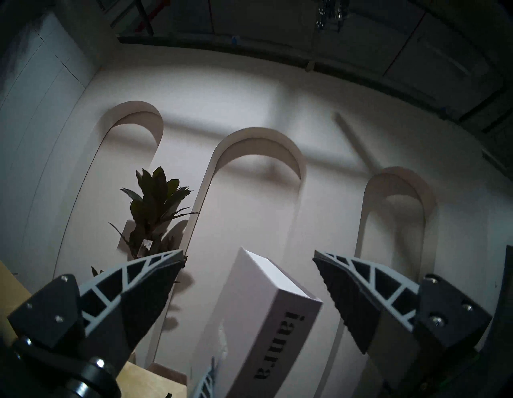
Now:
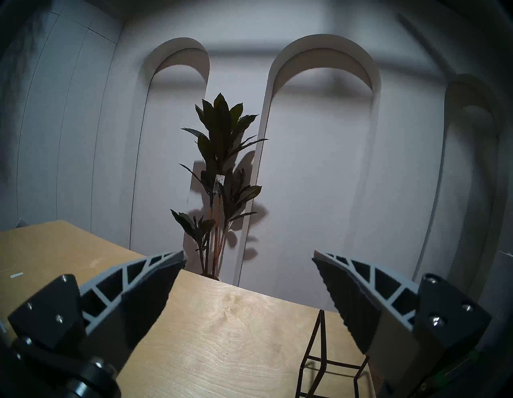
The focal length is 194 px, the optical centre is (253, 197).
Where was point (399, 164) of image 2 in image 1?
[316, 248]
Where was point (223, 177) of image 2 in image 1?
[150, 242]
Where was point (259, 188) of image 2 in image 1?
[185, 257]
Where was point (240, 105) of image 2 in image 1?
[177, 180]
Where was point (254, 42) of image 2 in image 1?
[206, 123]
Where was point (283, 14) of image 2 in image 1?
[236, 103]
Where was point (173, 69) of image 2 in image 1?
[130, 127]
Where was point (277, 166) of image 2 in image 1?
[209, 236]
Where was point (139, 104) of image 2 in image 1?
[90, 152]
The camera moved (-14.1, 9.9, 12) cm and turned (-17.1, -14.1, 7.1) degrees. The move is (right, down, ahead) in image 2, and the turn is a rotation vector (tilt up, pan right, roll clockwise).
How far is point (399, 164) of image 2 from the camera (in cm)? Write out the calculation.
Match in image 1: (316, 248)
Lens distortion: too large to triangulate
Estimated depth ≈ 119.5 cm
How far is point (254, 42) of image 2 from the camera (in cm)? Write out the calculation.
Match in image 1: (206, 123)
Lens distortion: too large to triangulate
Estimated depth ≈ 136.8 cm
